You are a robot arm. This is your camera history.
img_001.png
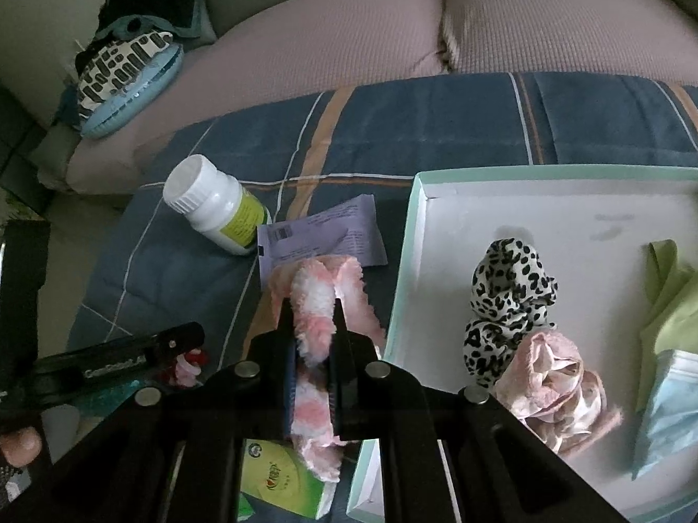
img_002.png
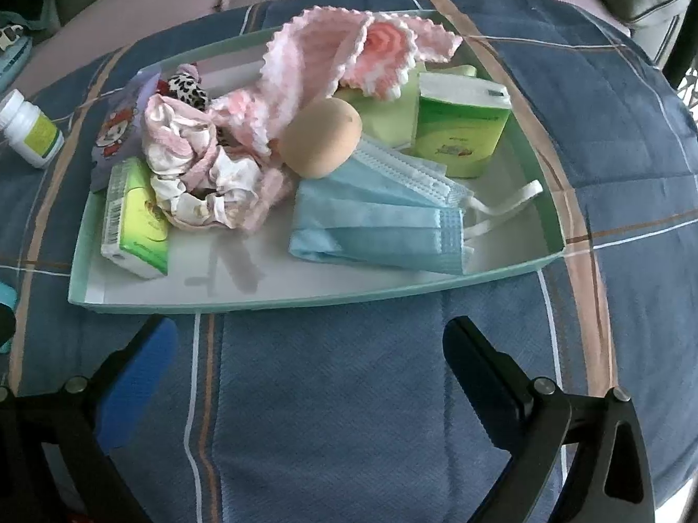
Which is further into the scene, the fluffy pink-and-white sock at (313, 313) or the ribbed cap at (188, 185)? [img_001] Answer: The ribbed cap.
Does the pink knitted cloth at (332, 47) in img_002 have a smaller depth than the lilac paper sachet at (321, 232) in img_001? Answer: Yes.
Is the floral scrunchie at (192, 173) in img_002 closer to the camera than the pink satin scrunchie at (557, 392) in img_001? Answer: No.
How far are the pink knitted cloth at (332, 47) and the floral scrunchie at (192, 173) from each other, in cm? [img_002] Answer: Roughly 13.2 centimetres.
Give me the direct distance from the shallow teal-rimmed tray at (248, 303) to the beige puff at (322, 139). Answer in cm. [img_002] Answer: Roughly 9.1 centimetres.
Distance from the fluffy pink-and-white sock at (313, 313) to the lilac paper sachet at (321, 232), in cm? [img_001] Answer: Roughly 14.5 centimetres.
